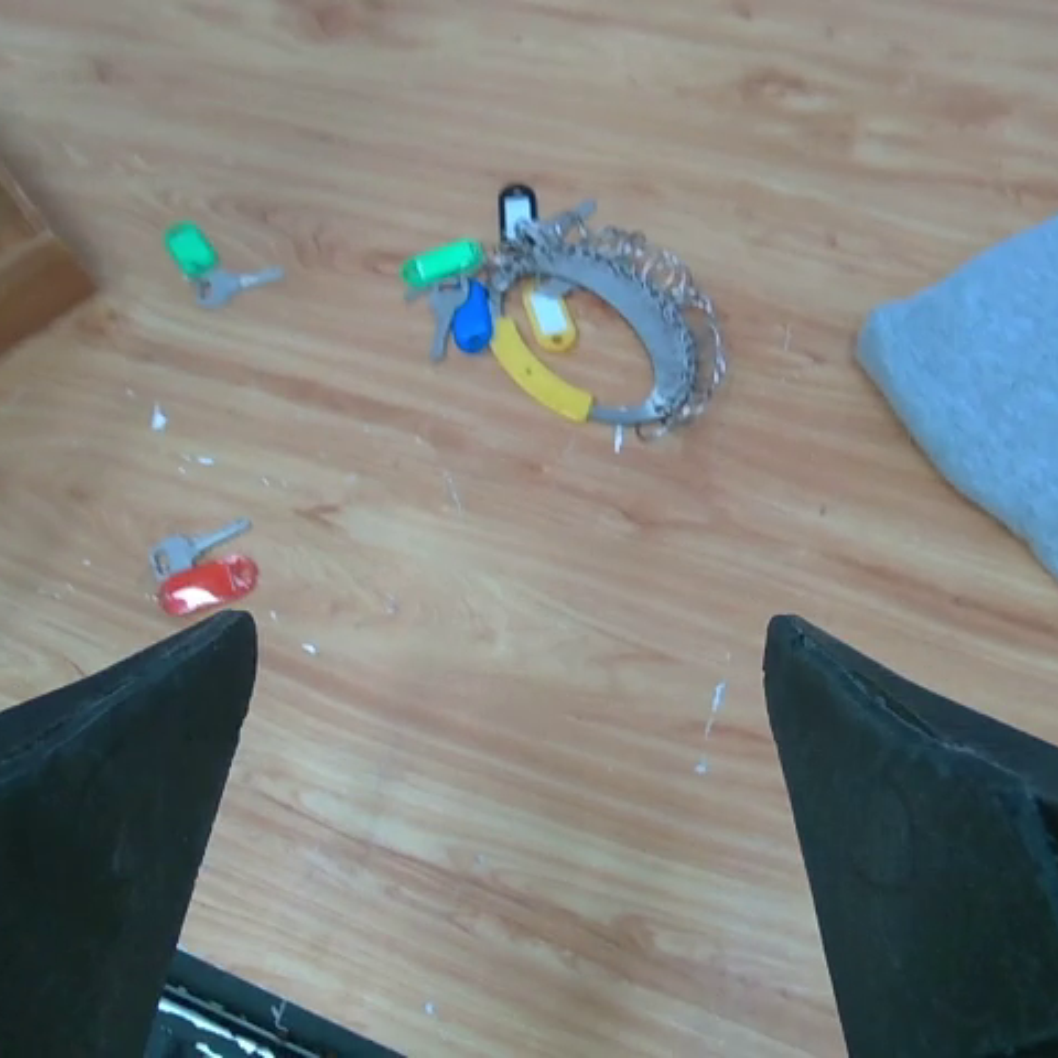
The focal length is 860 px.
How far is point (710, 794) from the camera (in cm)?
36.4
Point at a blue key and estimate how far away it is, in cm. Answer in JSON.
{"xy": [472, 325], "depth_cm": 46.6}
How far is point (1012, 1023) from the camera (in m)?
0.075
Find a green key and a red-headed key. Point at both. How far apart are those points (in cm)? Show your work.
Green key: pixel (452, 258), depth: about 48.8 cm
Red-headed key: pixel (219, 583), depth: about 42.2 cm
Gap in the image plane: about 21.0 cm
Depth gap = 48.8 - 42.2 = 6.6 cm
Distance = sqrt(gap in the image plane^2 + depth gap^2) = sqrt(21.0^2 + 6.6^2) = 22.0 cm
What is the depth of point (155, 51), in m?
0.597
